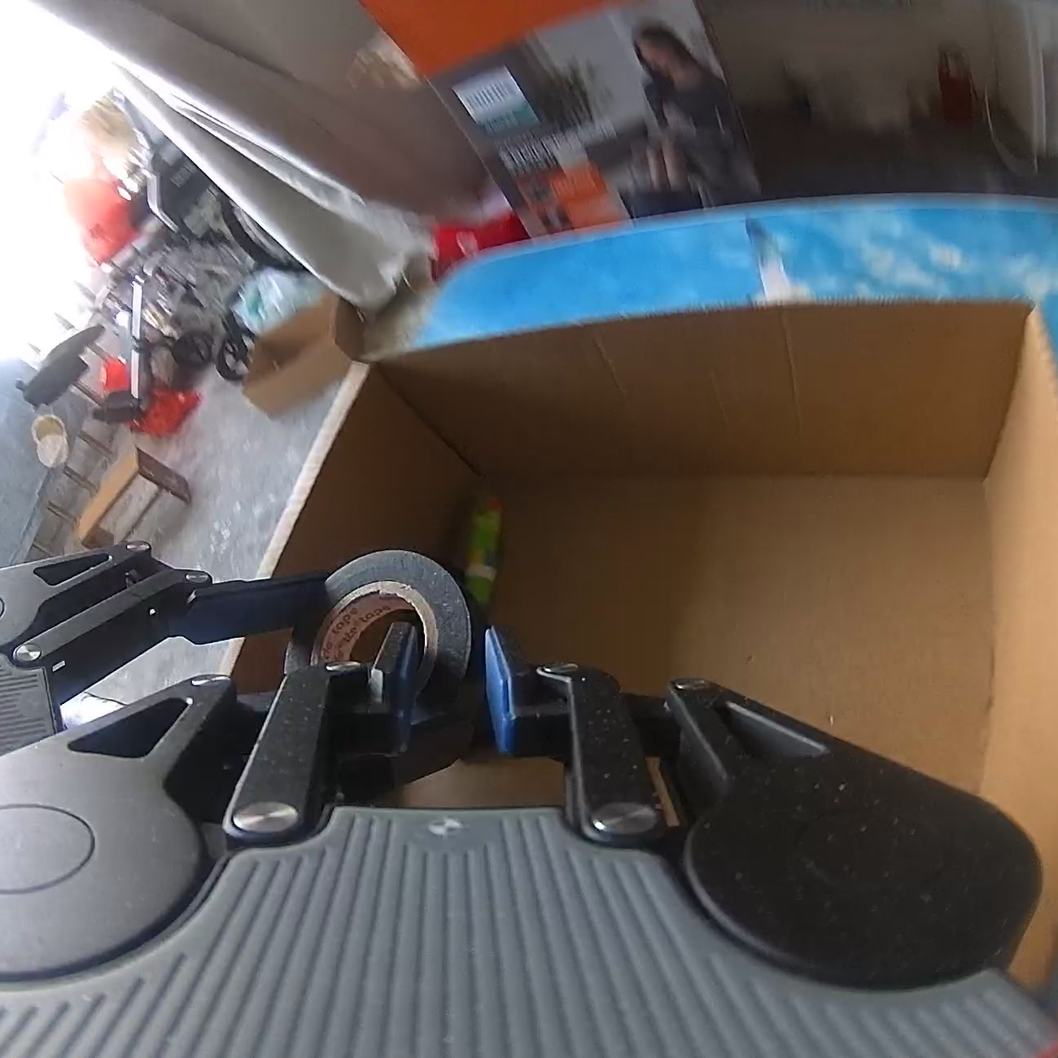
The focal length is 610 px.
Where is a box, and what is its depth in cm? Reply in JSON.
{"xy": [316, 358], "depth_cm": 138.4}
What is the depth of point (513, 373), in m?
0.294
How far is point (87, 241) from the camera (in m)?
1.570
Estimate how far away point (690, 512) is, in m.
0.304
